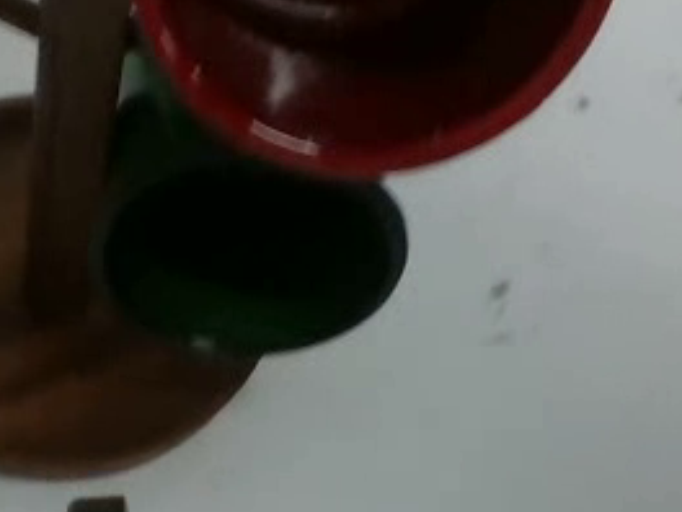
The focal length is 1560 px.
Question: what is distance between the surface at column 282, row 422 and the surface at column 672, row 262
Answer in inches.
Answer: 6.7in

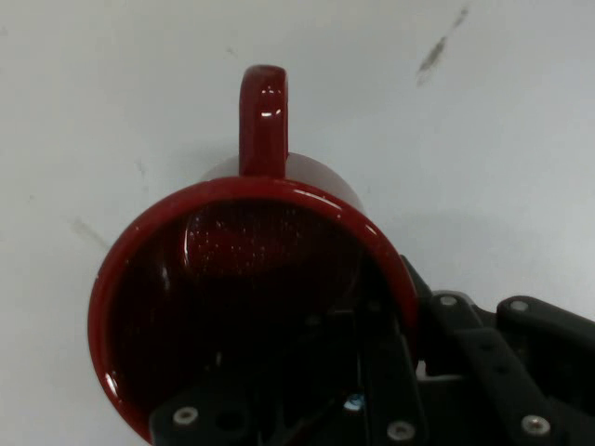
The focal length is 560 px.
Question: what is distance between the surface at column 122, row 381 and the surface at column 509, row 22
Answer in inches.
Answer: 10.2in

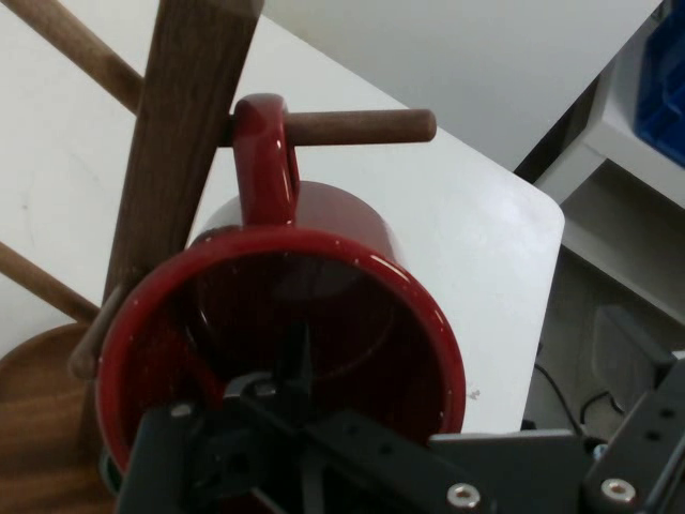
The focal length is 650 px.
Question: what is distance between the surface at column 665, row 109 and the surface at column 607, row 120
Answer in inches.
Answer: 3.3in

